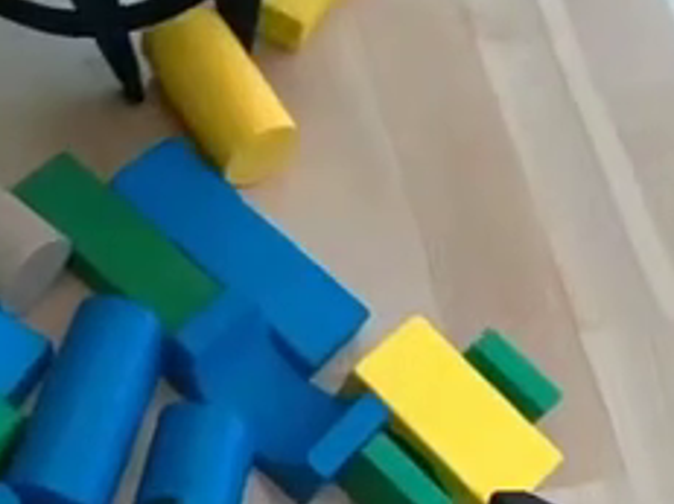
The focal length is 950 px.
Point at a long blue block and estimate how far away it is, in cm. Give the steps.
Location: (173, 187)
Edges: (143, 151), (340, 346)
Size in the image = √((340 − 143)² + (346 − 151)²) = 277 px
Actual size ≈ 9.2 cm
Distance = focal length × actual size / size in the image = 950 × 9.2 / 277 = 31.6 cm
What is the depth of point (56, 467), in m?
0.250
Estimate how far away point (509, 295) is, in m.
0.329
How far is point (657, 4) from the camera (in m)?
0.402
